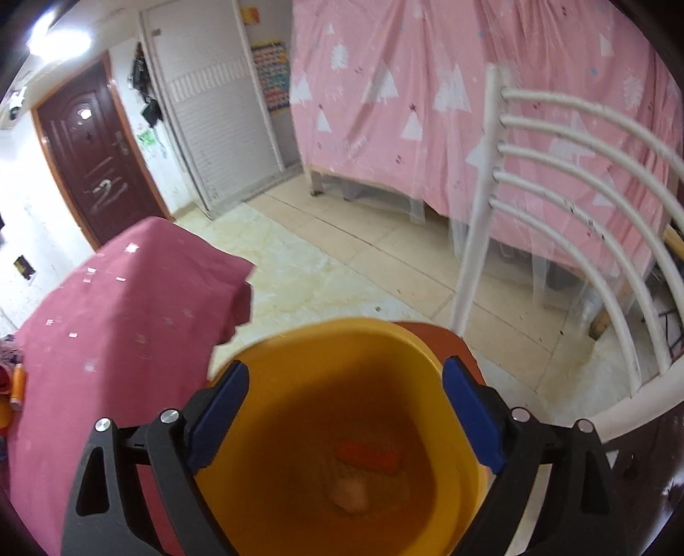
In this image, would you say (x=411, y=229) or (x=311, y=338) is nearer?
(x=311, y=338)

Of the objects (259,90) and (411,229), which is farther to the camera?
(259,90)

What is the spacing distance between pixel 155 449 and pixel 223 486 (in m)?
0.194

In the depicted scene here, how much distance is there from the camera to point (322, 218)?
1.606m

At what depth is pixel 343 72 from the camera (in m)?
1.016

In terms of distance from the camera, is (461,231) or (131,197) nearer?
(461,231)

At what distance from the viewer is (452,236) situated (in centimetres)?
108.0

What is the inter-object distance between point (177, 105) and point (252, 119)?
65.4cm

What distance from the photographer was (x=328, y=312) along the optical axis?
109.7 centimetres

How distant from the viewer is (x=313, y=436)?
31.9 centimetres

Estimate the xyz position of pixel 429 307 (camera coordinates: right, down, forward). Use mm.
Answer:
(351, 63, 1021)

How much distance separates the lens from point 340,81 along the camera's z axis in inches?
41.95

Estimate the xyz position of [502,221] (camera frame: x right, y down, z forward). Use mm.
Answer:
(623, -274, 859)

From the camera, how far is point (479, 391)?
8.0cm

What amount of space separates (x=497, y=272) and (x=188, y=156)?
2.143m

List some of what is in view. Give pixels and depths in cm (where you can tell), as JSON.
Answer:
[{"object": "white slatted chair", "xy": [578, 214]}, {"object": "dark brown door", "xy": [90, 163]}, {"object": "white shutter cabinet", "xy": [222, 120], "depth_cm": 155.0}, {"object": "yellow bin", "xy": [342, 436], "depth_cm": 31.7}]

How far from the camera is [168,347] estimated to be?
6.53 inches

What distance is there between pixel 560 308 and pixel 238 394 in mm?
1256
